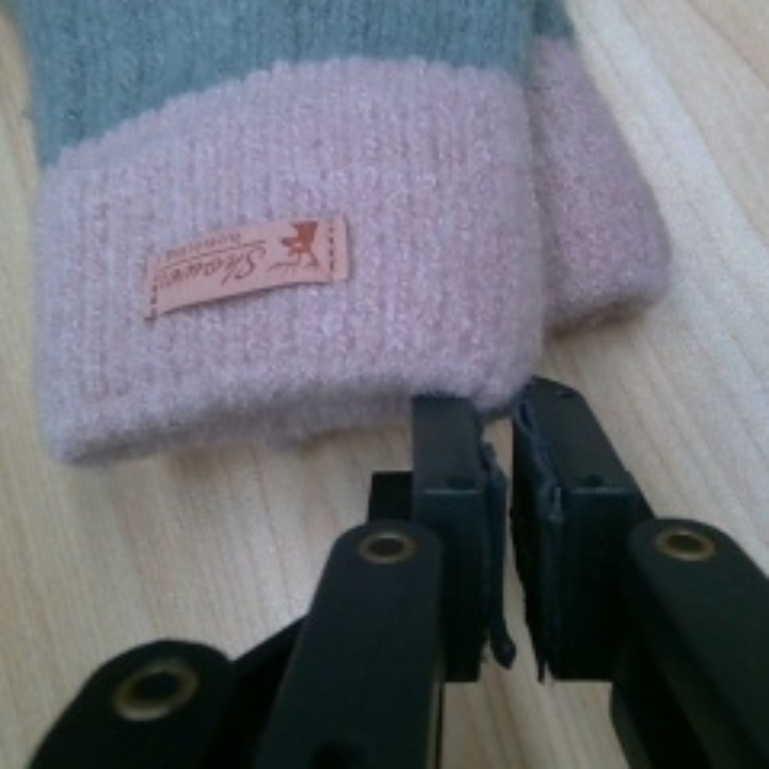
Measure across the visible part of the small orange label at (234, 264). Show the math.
Actual size ≈ 3.3 cm
Edge pixels: (145, 283), (346, 242)
Size in the image = sqrt((346 - 145)^2 + (283 - 242)^2) = 205 px
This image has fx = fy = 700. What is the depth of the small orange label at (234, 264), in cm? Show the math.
Distance = focal length * actual size / size in the image = 700 * 3.3 / 205 = 11.3 cm
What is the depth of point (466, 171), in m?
0.112
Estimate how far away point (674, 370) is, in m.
0.124
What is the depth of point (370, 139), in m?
0.113
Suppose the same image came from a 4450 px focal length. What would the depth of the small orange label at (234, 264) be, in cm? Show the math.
Distance = focal length * actual size / size in the image = 4450 * 3.3 / 205 = 71.6 cm
